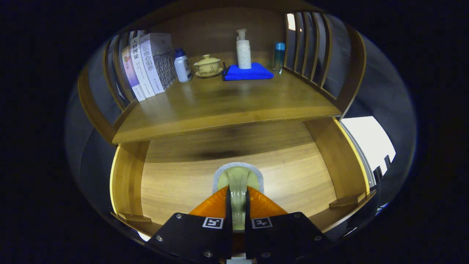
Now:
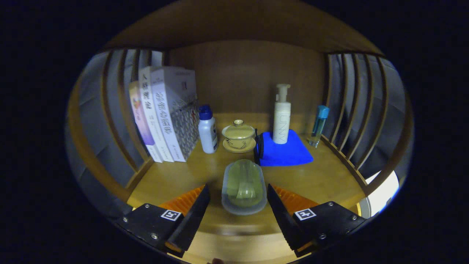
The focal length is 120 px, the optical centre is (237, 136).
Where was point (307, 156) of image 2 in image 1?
[267, 72]
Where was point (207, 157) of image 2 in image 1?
[182, 86]
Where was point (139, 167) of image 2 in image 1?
[126, 106]
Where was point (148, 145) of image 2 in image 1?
[133, 86]
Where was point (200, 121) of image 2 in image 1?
[176, 59]
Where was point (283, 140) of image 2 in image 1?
[247, 66]
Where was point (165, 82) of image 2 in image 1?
[150, 39]
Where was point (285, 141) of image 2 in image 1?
[249, 67]
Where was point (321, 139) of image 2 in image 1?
[285, 69]
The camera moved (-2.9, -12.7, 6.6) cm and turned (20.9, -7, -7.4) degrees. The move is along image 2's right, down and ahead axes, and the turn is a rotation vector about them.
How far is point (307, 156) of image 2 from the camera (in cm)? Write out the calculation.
Same point in image 1: (267, 72)
Lens distortion: too large to triangulate
Depth ≈ 25.1 cm
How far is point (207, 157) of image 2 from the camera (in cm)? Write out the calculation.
Same point in image 1: (182, 86)
Lens distortion: too large to triangulate
Depth ≈ 29.1 cm
